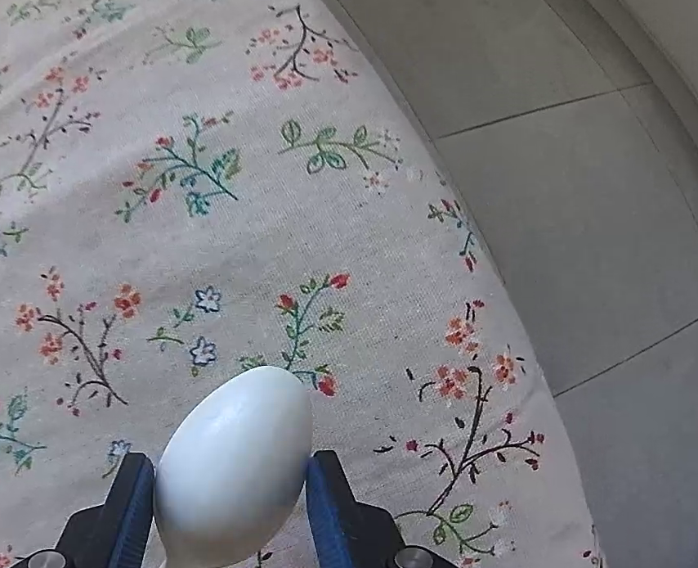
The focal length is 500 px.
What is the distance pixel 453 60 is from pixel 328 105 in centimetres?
47.9

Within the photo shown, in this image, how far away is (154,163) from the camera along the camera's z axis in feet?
0.593

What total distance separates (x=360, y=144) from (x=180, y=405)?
11.2 cm

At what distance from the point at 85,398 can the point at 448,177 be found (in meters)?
0.458

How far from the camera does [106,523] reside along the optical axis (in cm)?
7.8

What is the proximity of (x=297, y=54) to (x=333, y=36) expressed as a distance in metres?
0.023

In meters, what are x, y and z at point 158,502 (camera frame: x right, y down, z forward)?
(-0.042, 0.050, 0.101)

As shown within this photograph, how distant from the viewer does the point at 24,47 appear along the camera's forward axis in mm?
210

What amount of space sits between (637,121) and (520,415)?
0.594 metres

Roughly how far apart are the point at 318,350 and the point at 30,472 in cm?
11.7

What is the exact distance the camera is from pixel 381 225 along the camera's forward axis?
171mm

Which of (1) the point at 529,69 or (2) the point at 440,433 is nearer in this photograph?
(2) the point at 440,433

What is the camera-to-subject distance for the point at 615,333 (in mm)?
490

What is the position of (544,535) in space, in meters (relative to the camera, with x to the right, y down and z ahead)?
(0.070, 0.079, 0.144)

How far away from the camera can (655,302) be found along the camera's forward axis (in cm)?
49.9

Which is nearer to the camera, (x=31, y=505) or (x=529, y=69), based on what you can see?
(x=31, y=505)

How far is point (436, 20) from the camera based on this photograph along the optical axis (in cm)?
60.8

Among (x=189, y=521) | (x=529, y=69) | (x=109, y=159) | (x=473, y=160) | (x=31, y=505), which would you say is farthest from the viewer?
(x=529, y=69)

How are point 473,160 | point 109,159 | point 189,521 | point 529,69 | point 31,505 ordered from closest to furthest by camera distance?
point 189,521 → point 31,505 → point 109,159 → point 473,160 → point 529,69

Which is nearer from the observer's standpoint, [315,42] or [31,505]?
[31,505]

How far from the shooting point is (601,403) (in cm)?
47.0

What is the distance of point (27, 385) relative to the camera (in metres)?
0.158

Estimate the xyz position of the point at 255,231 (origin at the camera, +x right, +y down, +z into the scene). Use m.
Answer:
(-0.032, -0.018, 0.171)
